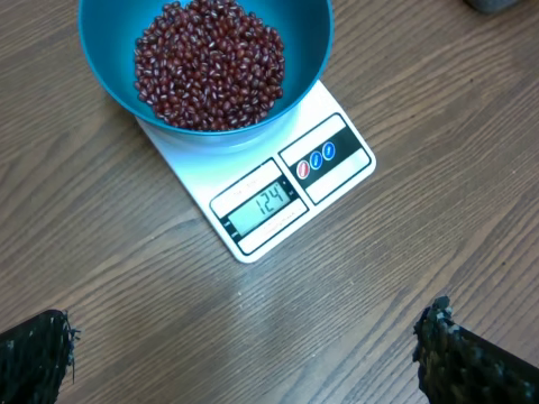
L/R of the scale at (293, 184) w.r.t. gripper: right
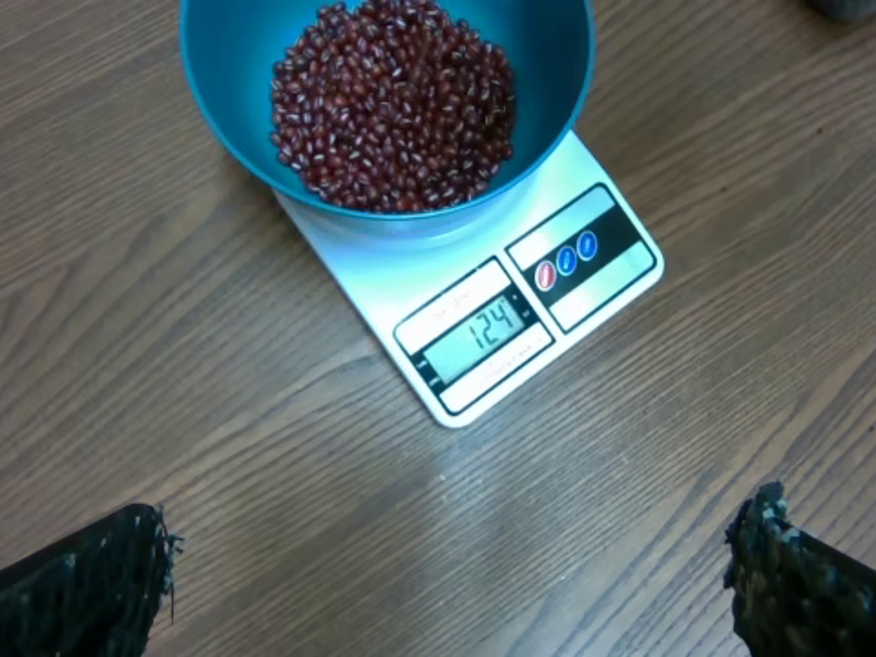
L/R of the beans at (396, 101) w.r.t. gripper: left
